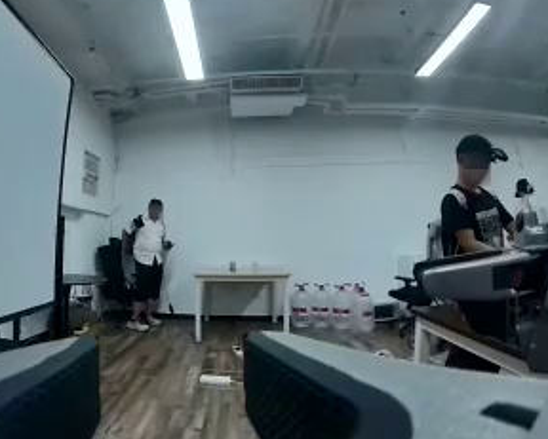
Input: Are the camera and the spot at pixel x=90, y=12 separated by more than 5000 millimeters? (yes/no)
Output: No
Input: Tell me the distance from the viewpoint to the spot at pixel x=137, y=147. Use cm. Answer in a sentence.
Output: The estimated depth of the spot at pixel x=137, y=147 from the camera is 404.3 centimeters.
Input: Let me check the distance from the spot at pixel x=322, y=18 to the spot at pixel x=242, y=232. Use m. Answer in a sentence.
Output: The segment joining the spot at pixel x=322, y=18 and the spot at pixel x=242, y=232 has a length of 2.963 meters.
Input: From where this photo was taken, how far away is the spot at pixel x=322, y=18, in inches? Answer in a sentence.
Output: In this image, the depth of the spot at pixel x=322, y=18 is roughly 117.4 inches.
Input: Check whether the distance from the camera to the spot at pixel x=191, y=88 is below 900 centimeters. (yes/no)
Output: Yes
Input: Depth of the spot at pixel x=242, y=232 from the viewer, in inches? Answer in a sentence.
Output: The distance between the lens and the spot at pixel x=242, y=232 is 165.1 inches.
